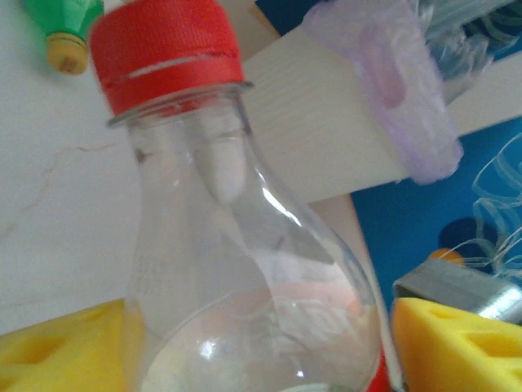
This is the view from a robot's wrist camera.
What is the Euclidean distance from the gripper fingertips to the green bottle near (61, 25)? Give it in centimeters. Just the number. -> 29.5
